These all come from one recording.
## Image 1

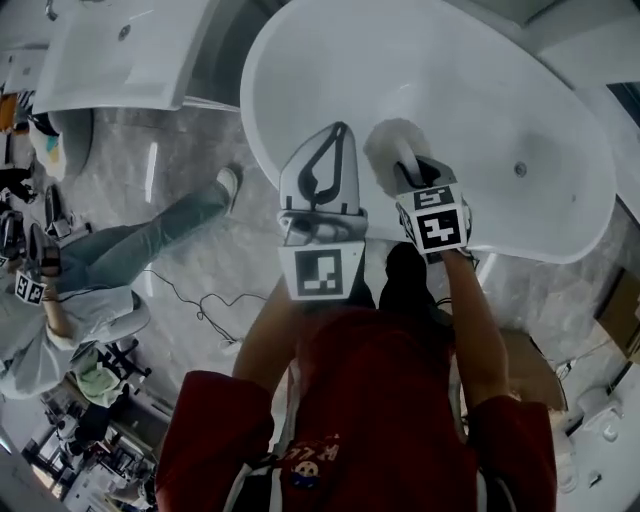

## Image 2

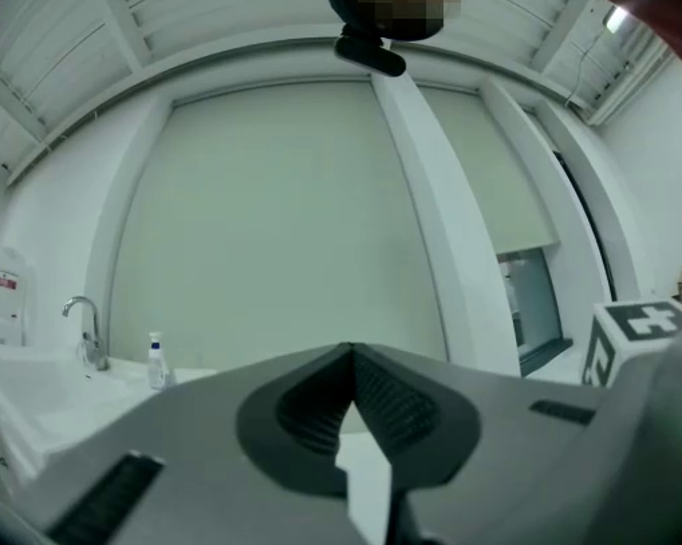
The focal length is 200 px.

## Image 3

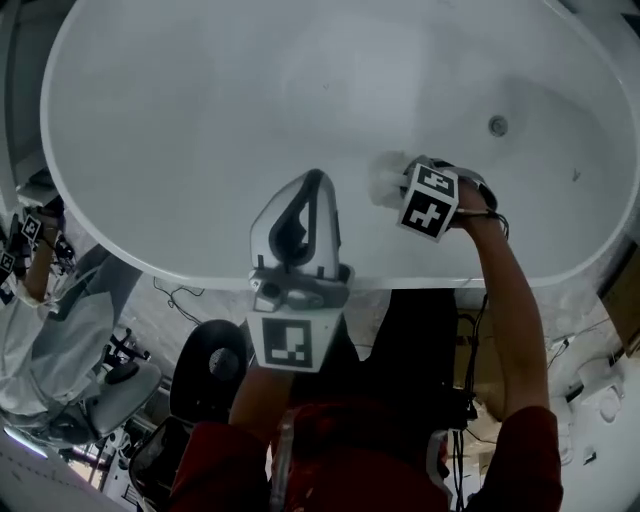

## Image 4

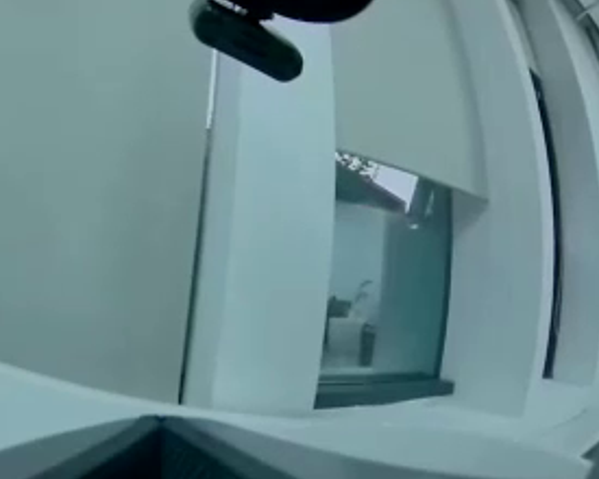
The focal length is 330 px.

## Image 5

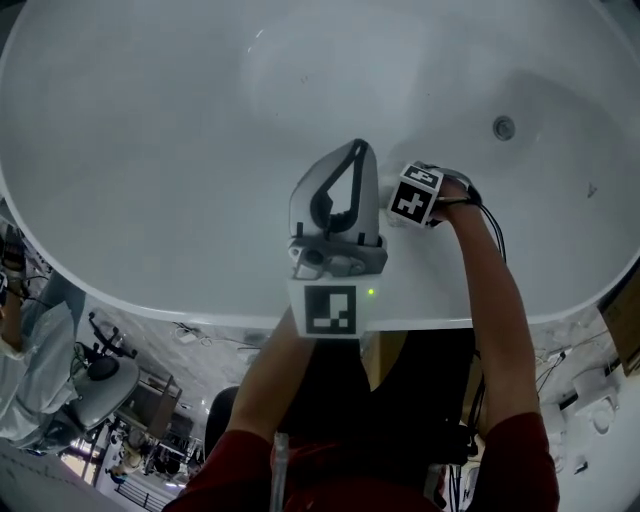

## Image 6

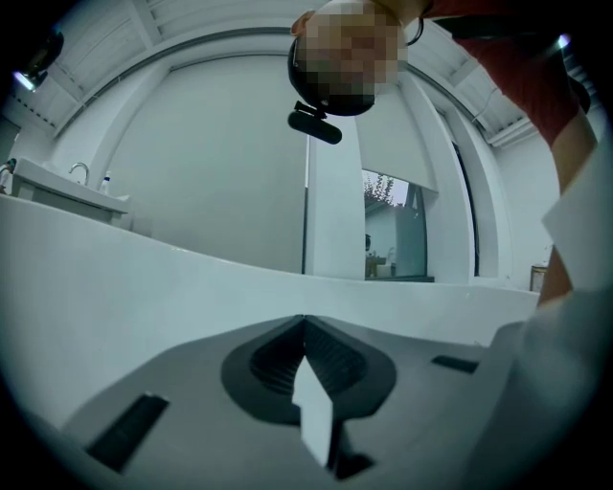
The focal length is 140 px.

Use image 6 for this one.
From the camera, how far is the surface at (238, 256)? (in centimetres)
65.0
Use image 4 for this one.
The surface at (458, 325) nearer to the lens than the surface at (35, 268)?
No.
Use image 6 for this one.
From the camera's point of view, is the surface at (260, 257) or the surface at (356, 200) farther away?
surface at (260, 257)
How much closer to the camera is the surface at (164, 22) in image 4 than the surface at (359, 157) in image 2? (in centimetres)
21.7
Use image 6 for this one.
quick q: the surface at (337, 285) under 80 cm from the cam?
Yes.
